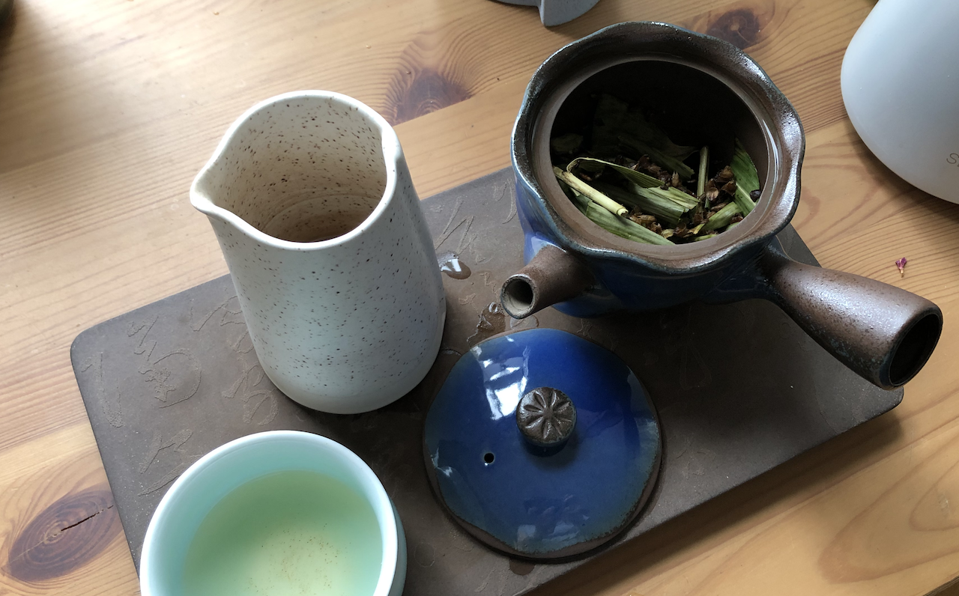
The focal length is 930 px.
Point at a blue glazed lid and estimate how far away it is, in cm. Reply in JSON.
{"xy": [551, 453], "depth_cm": 33.9}
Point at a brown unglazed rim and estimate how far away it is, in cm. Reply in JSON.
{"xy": [682, 54], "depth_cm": 33.2}
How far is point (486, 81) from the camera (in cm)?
42.1
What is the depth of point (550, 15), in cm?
42.7
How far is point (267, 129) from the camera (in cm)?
30.1
